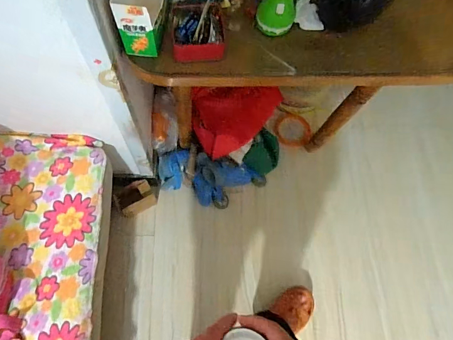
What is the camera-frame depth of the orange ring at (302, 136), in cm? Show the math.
Opposite edges: (273, 130), (311, 130)
Physical size across the view ≈ 15.2 cm
Size in the image = 311 − 273 = 38 px
Focal length ≈ 360 px
Distance from the camera = focal length × physical size / size in the image = 360 × 15.2 / 38 = 144.0 cm
